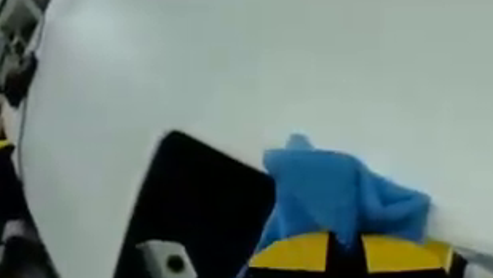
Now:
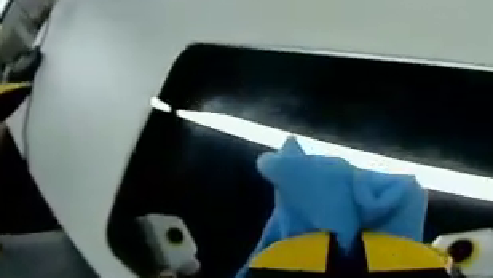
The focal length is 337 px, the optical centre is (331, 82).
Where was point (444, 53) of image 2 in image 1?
[478, 231]
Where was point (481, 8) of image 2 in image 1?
out of view
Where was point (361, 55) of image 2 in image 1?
hidden
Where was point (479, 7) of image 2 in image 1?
out of view
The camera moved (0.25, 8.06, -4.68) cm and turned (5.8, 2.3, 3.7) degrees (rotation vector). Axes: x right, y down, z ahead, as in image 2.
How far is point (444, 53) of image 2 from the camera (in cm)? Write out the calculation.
In image 1: (478, 231)
Lens distortion: too large to triangulate
Depth by eye ≈ 15.8 cm
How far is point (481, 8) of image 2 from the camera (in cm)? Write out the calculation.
In image 1: out of view, so can't triangulate
Depth by eye ≈ 16.2 cm
